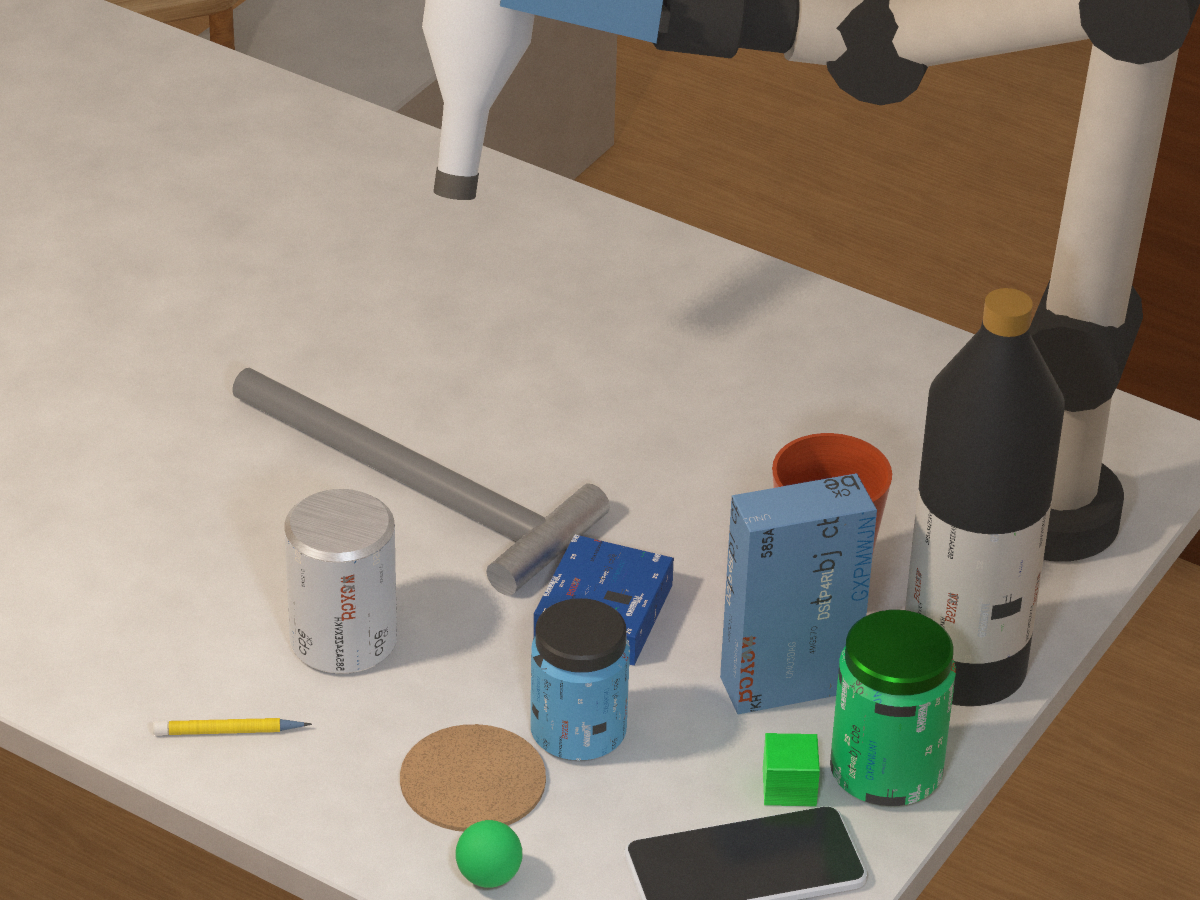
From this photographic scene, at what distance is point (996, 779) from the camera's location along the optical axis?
88.51 inches

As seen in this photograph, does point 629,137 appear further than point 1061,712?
Yes

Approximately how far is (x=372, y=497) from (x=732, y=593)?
0.253m

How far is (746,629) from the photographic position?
7.299 feet

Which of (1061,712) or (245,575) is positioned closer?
(245,575)

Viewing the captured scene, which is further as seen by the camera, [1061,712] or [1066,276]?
[1061,712]

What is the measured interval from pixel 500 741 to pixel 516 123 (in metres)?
2.010

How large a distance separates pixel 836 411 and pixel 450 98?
1.345 ft

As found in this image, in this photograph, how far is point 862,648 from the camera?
2158mm

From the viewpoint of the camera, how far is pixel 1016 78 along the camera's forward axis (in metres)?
4.573

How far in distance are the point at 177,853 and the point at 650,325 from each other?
3.517ft

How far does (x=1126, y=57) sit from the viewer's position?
2136mm

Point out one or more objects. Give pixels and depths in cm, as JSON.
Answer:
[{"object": "bottle", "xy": [987, 499], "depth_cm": 216.9}]

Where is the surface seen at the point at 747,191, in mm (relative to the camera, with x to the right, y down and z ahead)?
(191, -335, 4353)

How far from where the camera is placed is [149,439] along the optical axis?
2.486 meters

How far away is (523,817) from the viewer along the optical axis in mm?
2196

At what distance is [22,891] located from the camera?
3.380 m

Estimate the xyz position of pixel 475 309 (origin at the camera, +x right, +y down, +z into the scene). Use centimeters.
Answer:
(-9.7, -10.9, 261.8)
